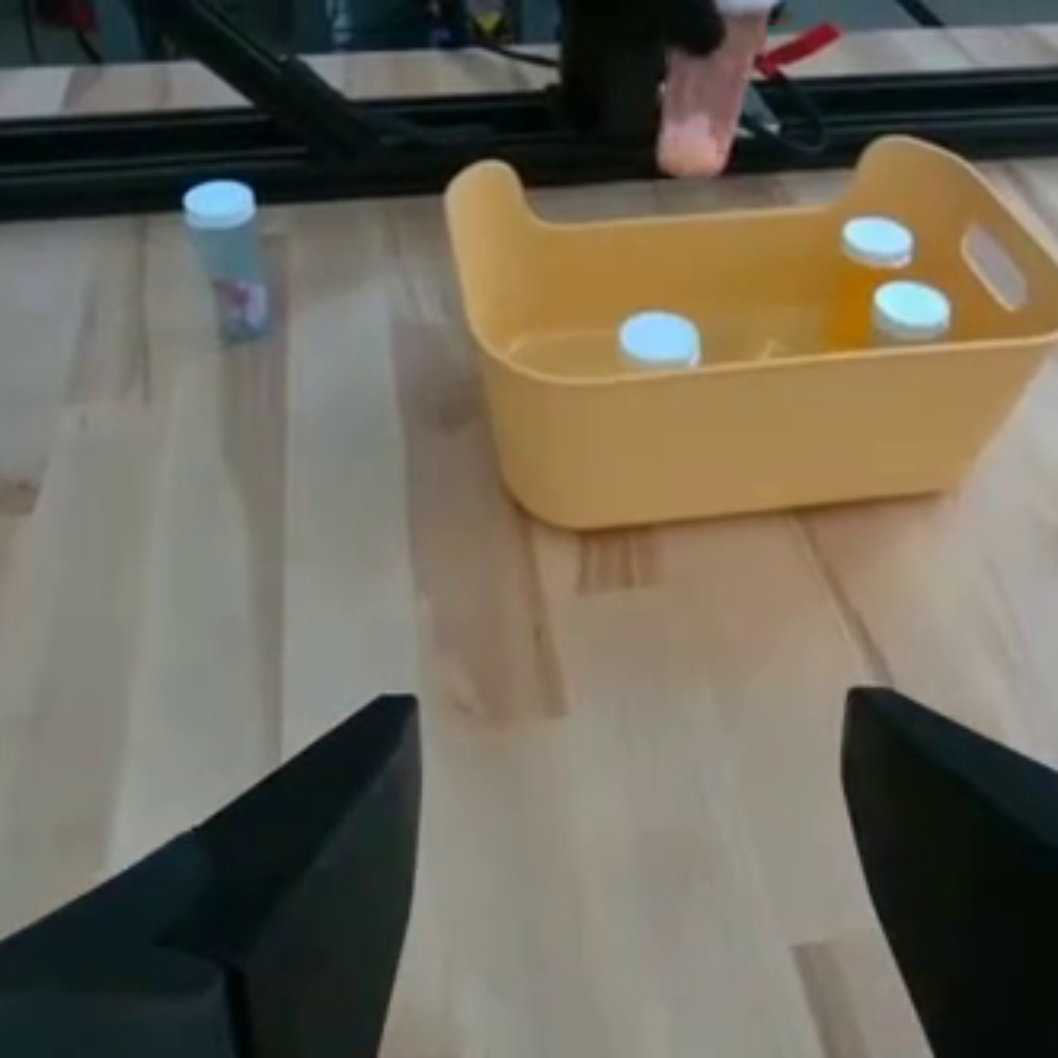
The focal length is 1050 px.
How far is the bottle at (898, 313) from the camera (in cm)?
37.2
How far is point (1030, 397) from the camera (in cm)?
42.5
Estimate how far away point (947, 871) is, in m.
0.086
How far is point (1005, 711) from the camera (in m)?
0.319
